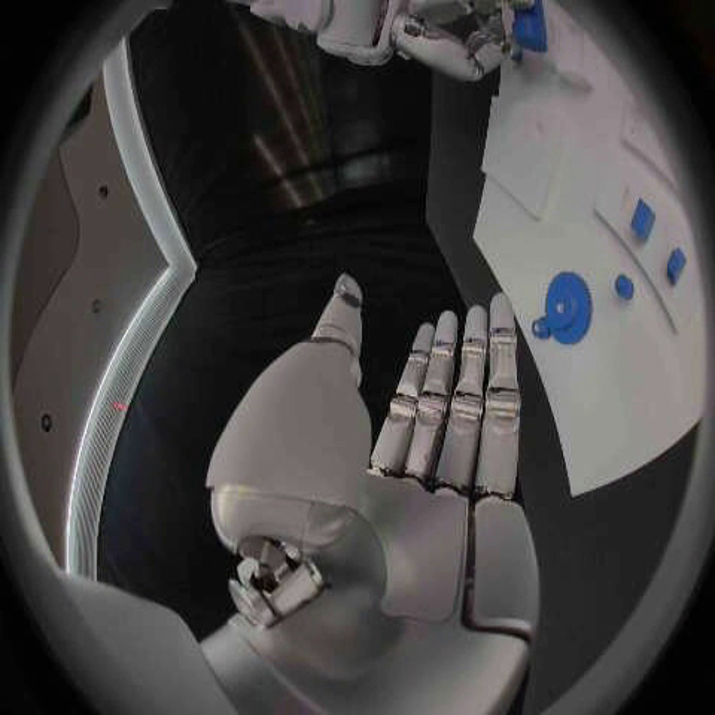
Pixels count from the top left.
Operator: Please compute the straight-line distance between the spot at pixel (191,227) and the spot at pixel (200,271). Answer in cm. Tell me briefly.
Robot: Roughly 35.5 cm in a straight line.
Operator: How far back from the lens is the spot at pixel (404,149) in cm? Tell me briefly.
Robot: It's 82.6 cm away.
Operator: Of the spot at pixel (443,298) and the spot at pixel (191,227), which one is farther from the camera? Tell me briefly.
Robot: The spot at pixel (191,227), it's more distant.
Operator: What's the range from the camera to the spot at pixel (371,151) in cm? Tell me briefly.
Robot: Roughly 84.9 cm from the viewpoint.
